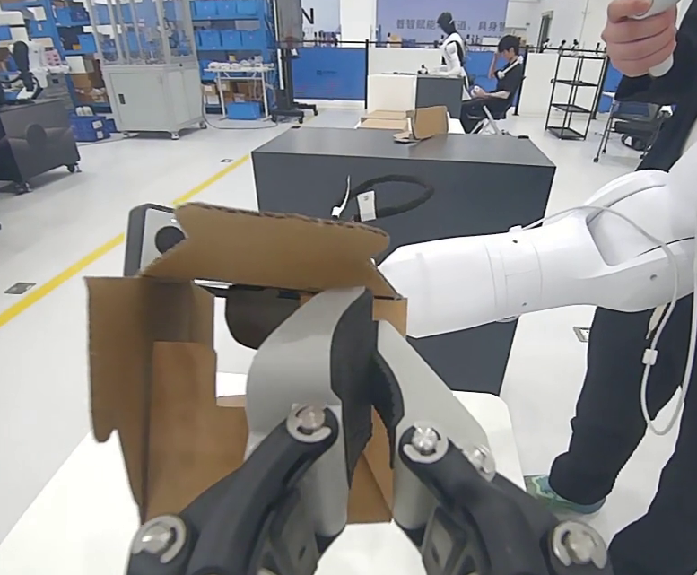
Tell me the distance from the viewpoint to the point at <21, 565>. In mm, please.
426mm.
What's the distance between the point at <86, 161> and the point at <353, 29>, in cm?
423.2cm.
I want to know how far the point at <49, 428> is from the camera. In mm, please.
1458mm.
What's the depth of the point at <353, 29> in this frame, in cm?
661.7cm.
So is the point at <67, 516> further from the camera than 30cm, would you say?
Yep.
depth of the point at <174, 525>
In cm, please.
7.0cm.
